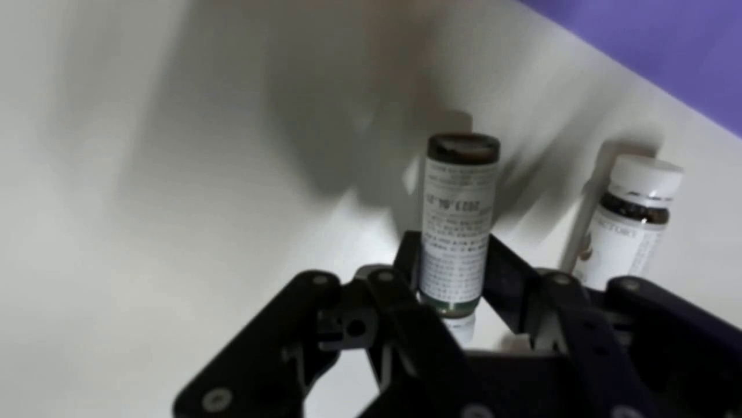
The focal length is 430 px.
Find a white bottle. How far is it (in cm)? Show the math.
Location: (459, 214)
Edge pixels: (421, 234), (488, 241)
Span in pixels = √((488 - 421)² + (241 - 234)²) = 67 px
Real span ≈ 2.3 cm
Distance = focal length · real span / span in pixels = 430 · 2.3 / 67 = 14.8 cm
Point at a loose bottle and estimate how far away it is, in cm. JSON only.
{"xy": [619, 247], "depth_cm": 15.8}
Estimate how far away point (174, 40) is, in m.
0.150
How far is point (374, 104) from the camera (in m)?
0.159
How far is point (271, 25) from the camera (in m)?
0.148
